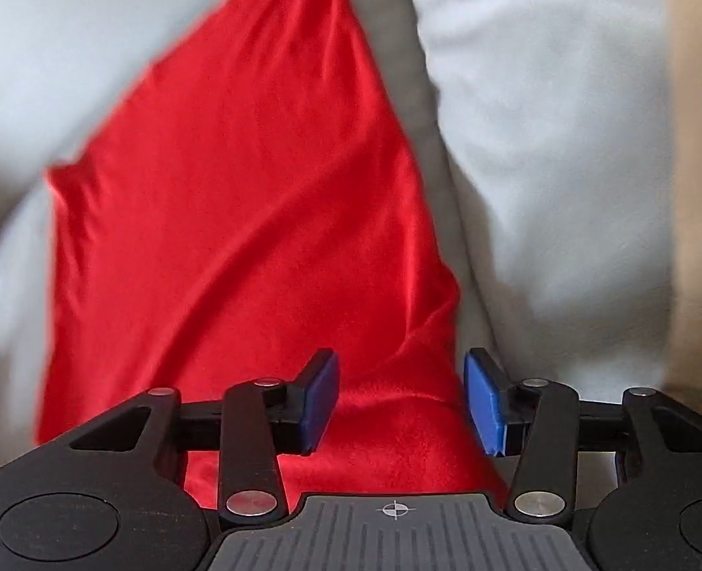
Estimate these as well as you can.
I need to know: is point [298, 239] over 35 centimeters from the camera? no
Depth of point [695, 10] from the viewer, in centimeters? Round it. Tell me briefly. Along the camera's viewing axis, point [695, 10] is 8 centimeters out.
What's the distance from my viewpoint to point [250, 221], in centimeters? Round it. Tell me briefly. From where the picture was taken, point [250, 221] is about 25 centimeters away.
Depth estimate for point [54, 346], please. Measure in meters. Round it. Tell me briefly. Looking through the camera, point [54, 346] is about 0.37 meters away.
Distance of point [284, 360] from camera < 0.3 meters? yes
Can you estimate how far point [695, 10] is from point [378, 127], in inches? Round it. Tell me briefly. A straight line from point [378, 127] to point [695, 10] would be 6 inches long.
